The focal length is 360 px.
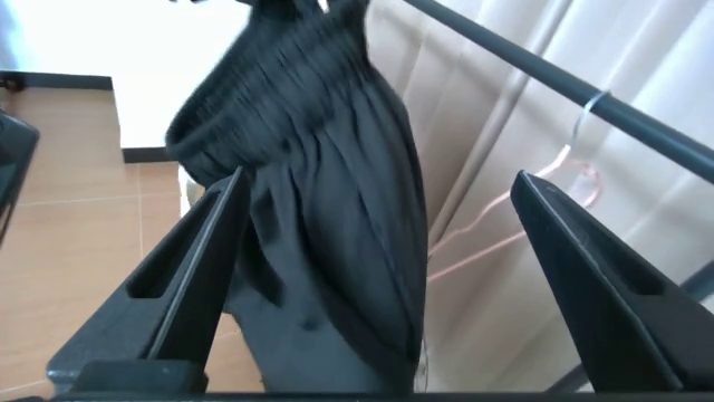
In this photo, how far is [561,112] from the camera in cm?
68.0

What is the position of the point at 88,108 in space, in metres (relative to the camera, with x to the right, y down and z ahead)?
(-1.565, -0.561, 2.089)

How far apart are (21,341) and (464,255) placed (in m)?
1.383

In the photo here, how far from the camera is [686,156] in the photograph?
0.332m

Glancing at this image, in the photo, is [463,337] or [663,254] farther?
[463,337]

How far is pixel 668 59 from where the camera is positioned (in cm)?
52.2

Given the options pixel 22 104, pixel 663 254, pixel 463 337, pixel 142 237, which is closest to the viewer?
pixel 663 254

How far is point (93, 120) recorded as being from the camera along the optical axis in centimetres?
202.3

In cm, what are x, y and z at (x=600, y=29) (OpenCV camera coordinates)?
(42.3, -29.7, 59.9)

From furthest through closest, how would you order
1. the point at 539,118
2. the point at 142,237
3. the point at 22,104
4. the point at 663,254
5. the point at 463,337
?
the point at 22,104 > the point at 142,237 > the point at 463,337 > the point at 539,118 > the point at 663,254

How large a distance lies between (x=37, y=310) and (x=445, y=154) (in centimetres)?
142.3

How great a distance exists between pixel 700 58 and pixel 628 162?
0.553 ft

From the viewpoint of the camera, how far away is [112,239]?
4.822ft

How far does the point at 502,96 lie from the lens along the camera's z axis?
2.582 ft

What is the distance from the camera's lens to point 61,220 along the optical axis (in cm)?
147.3

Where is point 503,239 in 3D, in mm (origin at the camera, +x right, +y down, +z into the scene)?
(361, 86, 854)

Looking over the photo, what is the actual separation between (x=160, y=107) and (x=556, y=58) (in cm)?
190.2

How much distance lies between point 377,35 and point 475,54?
487 mm

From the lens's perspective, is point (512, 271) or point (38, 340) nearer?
point (512, 271)

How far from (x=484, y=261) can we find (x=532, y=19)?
0.562m

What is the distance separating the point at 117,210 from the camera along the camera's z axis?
1.590 m

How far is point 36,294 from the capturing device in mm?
1228

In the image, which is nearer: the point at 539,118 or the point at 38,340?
the point at 539,118
